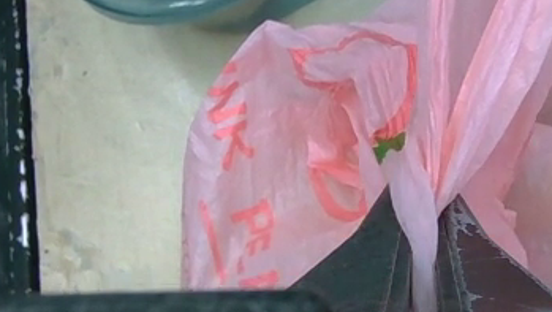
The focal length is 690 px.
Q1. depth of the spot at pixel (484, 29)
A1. approx. 113 mm

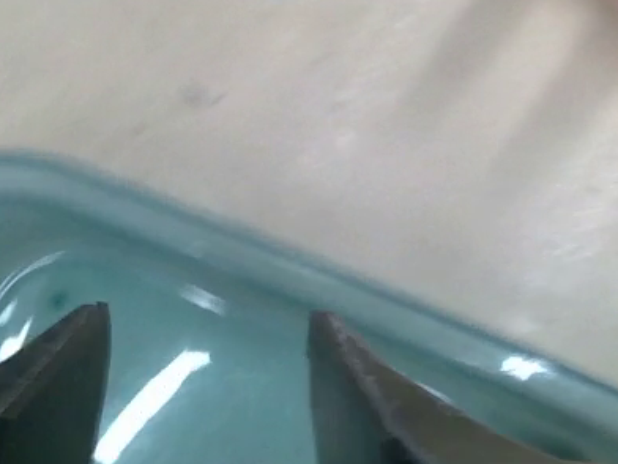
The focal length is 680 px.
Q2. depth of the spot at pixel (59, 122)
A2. approx. 295 mm

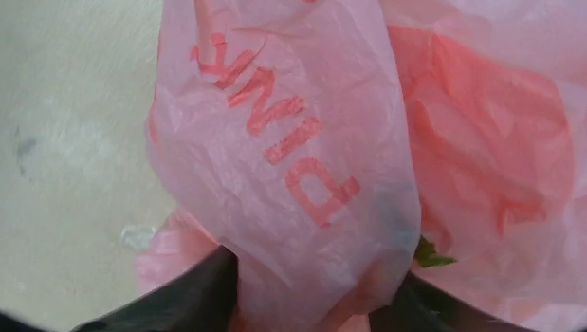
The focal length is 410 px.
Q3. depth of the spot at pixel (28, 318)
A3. approx. 189 mm

